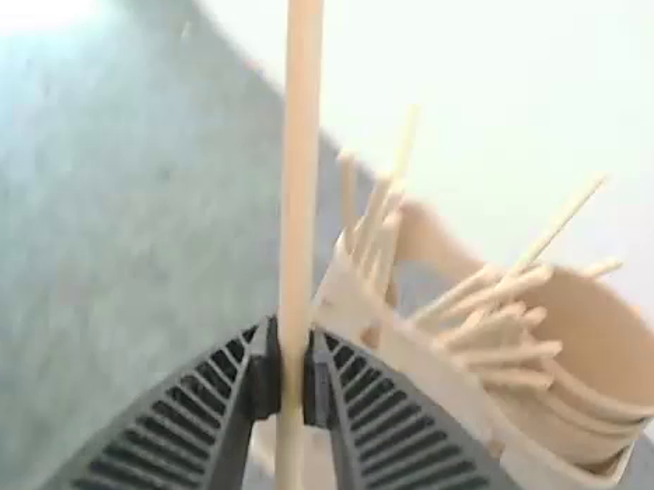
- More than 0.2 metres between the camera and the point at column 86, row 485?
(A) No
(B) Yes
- (A)
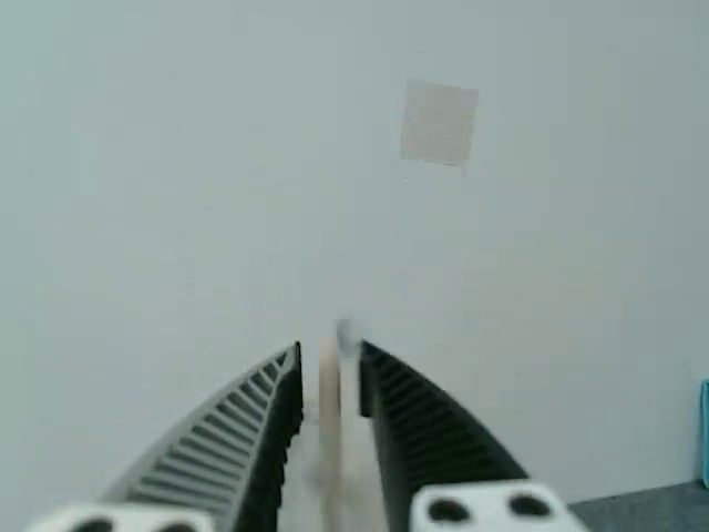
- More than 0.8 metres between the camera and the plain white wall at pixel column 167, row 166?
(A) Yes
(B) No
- (B)
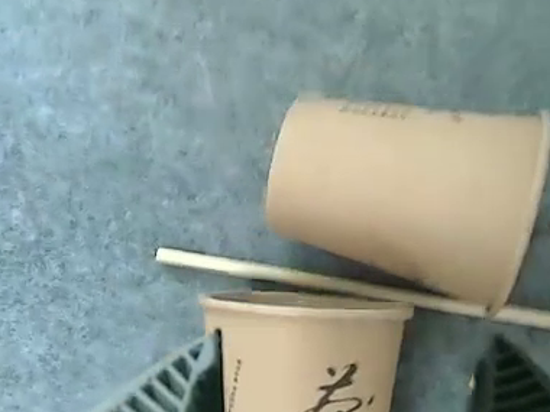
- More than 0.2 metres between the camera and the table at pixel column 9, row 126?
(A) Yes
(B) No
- (A)
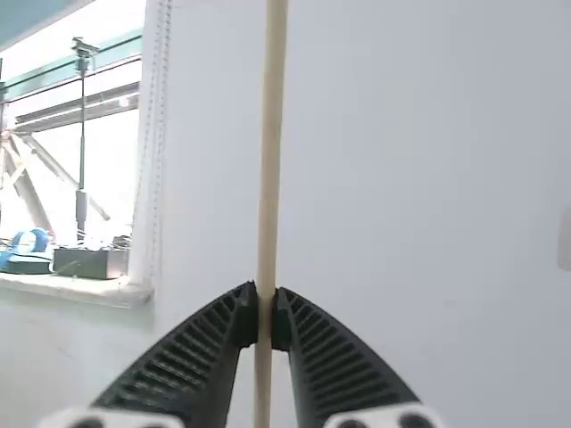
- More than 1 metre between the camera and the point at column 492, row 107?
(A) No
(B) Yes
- (A)
